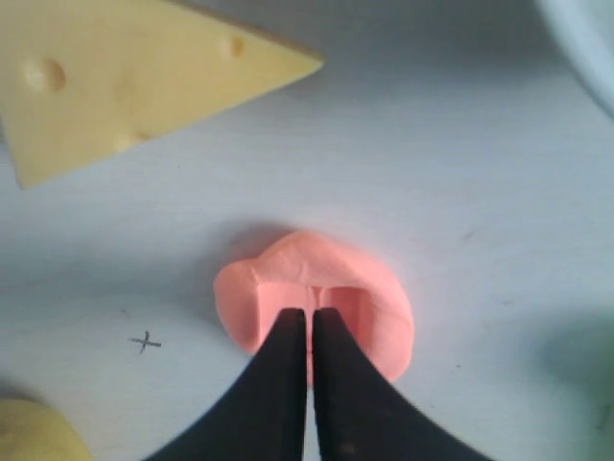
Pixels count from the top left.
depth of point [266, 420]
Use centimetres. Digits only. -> 7.0
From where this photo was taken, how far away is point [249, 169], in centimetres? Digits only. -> 13.7
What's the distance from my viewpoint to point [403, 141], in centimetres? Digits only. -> 13.2
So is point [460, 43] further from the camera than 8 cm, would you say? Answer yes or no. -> yes
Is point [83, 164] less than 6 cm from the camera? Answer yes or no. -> no
